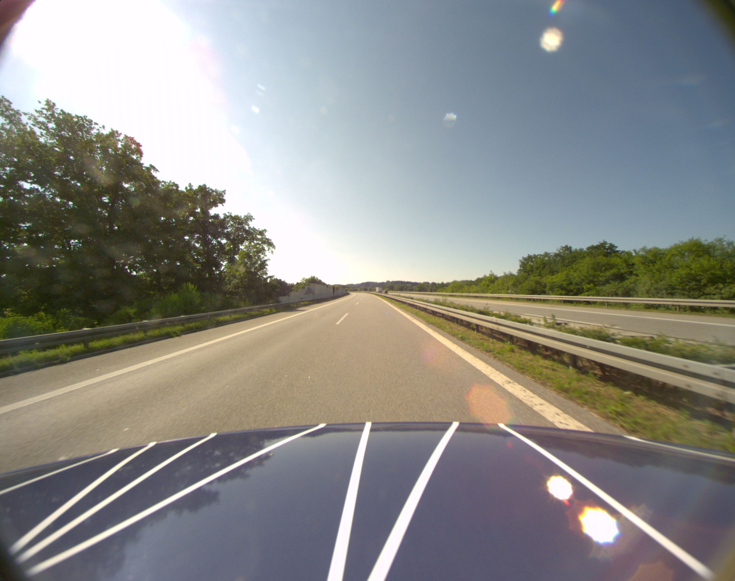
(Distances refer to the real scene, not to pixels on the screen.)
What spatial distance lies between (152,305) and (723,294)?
1325 inches

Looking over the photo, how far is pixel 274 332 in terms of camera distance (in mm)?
10967

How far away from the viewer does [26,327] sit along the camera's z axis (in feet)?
26.6

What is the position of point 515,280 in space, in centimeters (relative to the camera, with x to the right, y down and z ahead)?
(2122, -188, 3724)

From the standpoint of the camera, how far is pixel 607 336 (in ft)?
30.0

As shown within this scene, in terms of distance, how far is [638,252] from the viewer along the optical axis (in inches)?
880

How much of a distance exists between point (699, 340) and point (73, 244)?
44.6 metres

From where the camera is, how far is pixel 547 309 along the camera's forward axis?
18.9 m

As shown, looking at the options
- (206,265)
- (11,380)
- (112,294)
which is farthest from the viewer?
(206,265)

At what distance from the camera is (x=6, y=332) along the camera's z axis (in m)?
7.99

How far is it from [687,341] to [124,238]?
3912cm

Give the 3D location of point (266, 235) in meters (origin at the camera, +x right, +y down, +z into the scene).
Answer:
(-21.12, -12.00, 53.49)

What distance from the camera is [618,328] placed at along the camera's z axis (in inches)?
413

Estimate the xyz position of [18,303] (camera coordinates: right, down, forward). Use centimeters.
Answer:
(-2932, 84, 2162)

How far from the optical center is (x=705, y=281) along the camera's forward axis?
1509cm

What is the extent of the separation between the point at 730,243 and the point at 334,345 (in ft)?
80.3

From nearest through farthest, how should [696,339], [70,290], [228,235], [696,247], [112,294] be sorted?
[696,339]
[696,247]
[70,290]
[112,294]
[228,235]

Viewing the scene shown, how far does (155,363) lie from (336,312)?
13777mm

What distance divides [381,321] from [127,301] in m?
33.1

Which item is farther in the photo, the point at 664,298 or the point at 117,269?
the point at 117,269

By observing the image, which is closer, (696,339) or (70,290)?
(696,339)

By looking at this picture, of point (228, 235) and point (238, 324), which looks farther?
point (228, 235)

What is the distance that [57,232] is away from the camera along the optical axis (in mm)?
26580
